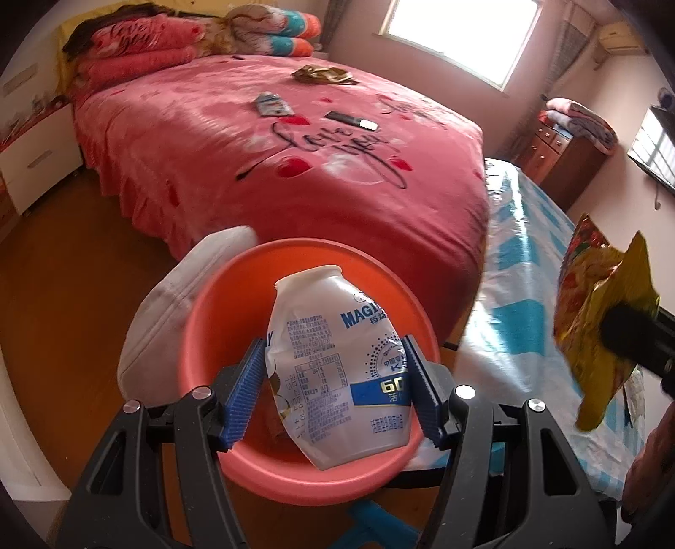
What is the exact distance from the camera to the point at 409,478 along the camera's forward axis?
5.81 inches

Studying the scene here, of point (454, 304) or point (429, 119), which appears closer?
point (454, 304)

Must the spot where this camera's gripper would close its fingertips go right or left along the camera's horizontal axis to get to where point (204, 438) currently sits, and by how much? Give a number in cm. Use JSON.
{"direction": "left", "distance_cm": 3.5}

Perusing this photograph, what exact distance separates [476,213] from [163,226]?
0.727m

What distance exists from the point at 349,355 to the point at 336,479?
0.111 meters

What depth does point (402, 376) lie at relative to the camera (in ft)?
0.322

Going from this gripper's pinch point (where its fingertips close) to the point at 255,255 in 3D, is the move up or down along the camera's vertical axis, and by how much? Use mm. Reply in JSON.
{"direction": "up", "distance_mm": 53}

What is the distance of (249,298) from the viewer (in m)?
0.242

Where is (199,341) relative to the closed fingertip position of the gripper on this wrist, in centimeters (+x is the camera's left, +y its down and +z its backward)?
(9.8, 1.3, -3.7)

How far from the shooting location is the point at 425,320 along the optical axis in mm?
229

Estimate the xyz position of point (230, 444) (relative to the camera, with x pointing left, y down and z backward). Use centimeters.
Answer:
(3.1, 5.1, -6.2)

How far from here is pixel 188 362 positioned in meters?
0.148

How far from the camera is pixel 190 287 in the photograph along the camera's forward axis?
226 millimetres

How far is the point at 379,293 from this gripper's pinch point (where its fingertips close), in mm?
142

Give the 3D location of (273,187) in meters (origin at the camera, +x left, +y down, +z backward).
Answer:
(0.089, -0.131, -0.359)

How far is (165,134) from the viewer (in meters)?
0.423

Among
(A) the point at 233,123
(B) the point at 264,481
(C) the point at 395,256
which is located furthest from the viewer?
(A) the point at 233,123

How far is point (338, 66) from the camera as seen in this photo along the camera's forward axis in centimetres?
139.1

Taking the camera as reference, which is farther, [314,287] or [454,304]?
[454,304]

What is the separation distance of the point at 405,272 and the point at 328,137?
34.3cm

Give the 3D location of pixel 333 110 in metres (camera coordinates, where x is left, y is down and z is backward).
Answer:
(0.000, -0.477, -0.635)

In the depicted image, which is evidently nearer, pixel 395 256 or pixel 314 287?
pixel 314 287

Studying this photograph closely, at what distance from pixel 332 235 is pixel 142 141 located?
21.70 inches

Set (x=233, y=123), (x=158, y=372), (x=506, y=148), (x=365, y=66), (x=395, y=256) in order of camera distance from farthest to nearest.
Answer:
(x=365, y=66), (x=506, y=148), (x=233, y=123), (x=395, y=256), (x=158, y=372)

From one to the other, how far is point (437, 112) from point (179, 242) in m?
1.277

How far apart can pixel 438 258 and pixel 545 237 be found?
0.555 ft

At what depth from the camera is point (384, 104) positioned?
809mm
